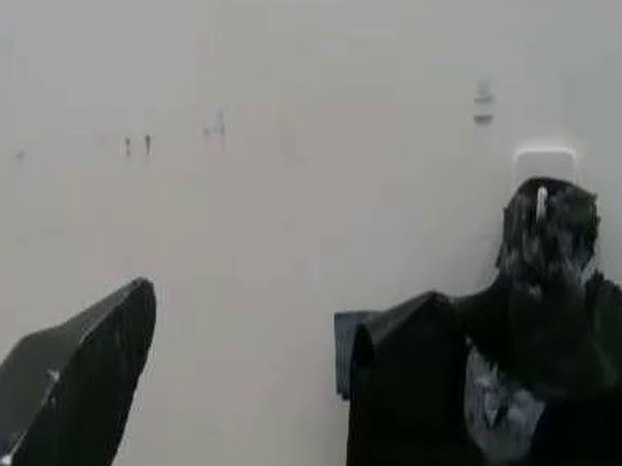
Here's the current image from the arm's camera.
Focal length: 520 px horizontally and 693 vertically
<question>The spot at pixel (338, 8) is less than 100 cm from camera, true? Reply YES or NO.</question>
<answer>YES.</answer>
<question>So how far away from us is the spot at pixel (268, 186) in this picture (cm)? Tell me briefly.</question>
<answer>About 54.3 cm from the camera.</answer>
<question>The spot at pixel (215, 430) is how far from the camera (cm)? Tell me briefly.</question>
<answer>57.8 cm, roughly.</answer>
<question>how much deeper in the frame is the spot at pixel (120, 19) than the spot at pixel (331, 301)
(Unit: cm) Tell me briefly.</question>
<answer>The spot at pixel (120, 19) is 9.5 cm farther back.</answer>
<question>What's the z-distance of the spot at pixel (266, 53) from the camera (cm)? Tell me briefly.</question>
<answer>I'd say 53.8 cm.</answer>
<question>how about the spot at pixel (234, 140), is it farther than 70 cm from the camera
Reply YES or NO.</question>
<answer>NO.</answer>
